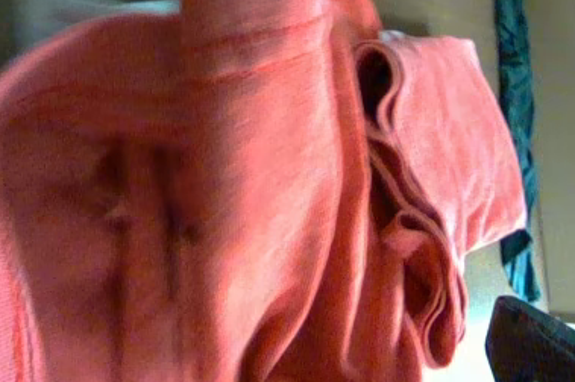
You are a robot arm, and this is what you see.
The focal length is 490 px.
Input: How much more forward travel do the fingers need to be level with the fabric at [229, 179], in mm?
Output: 10 mm
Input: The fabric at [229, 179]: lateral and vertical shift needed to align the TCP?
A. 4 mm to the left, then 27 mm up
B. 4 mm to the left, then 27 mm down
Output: A
